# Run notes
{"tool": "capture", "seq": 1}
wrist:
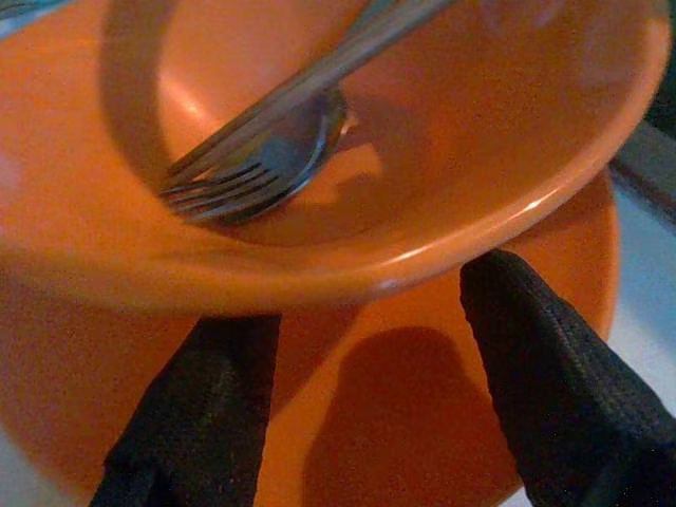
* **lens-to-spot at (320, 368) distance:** 10.9 cm
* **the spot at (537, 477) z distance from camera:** 6.9 cm
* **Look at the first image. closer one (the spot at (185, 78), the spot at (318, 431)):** the spot at (318, 431)
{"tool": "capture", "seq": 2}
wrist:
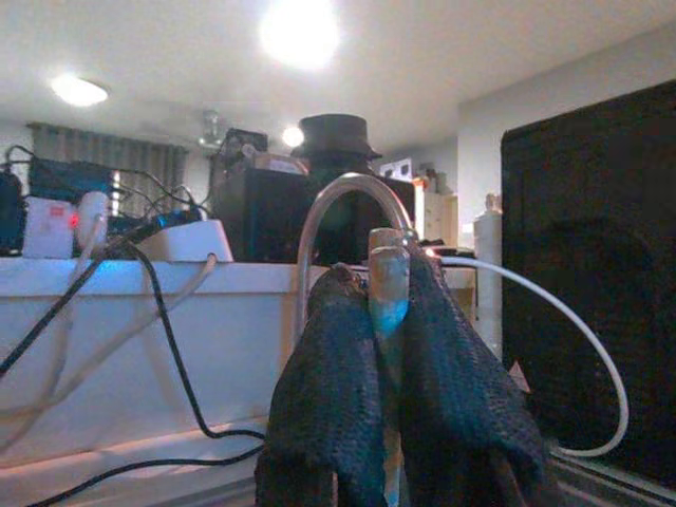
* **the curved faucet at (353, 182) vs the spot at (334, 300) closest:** the spot at (334, 300)
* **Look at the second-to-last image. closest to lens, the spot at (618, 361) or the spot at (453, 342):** the spot at (618, 361)
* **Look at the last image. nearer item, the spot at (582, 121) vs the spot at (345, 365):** the spot at (345, 365)
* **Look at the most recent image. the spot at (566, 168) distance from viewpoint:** 56.9 cm
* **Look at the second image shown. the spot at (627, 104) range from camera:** 50.5 cm
